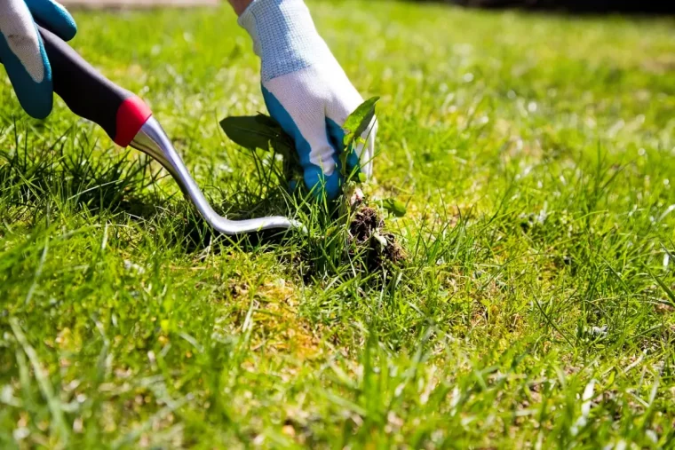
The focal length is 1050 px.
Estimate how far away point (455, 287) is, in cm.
85.7
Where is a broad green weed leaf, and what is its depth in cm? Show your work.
Location: (263, 138)
Endpoints: (226, 117), (299, 160)
Size in the image = sqrt((299 - 226)^2 + (160 - 117)^2) = 85 px
Real size: about 7.4 cm
Depth = focal length * real size / size in the image = 1050 * 7.4 / 85 = 91.4 cm
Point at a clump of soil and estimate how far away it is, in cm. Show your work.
Location: (373, 238)
Endpoints: (352, 197), (391, 267)
Size in the image = sqrt((391 - 352)^2 + (267 - 197)^2) = 80 px
Real size: about 6.6 cm
Depth = focal length * real size / size in the image = 1050 * 6.6 / 80 = 86.6 cm
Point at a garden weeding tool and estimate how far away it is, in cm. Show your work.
Location: (134, 127)
Endpoints: (38, 27), (303, 228)
Size in the image = sqrt((303 - 38)^2 + (228 - 27)^2) = 333 px
Real size: about 26.2 cm
Depth = focal length * real size / size in the image = 1050 * 26.2 / 333 = 82.6 cm
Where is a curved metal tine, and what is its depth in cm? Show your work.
Location: (193, 192)
Endpoints: (136, 135), (305, 229)
Size in the image = sqrt((305 - 136)^2 + (229 - 135)^2) = 193 px
Real size: about 15.4 cm
Depth = focal length * real size / size in the image = 1050 * 15.4 / 193 = 83.8 cm
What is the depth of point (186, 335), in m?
0.730
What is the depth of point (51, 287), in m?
0.743
